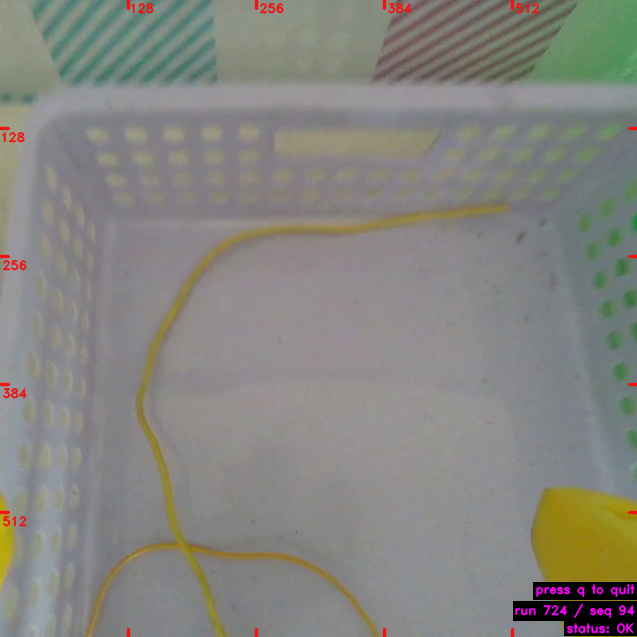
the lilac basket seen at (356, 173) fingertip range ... 18.3 centimetres
